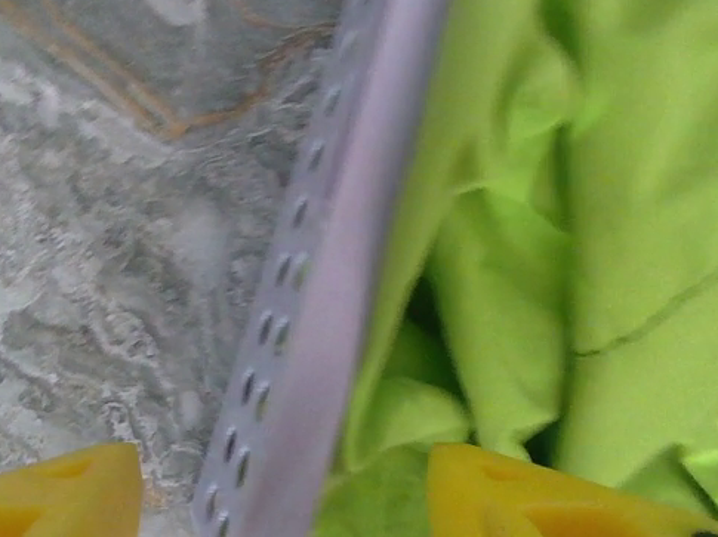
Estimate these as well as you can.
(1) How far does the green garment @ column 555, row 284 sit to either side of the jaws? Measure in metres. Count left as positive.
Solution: -0.055
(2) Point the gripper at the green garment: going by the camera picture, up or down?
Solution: up
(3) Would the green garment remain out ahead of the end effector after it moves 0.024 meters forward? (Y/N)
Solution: Y
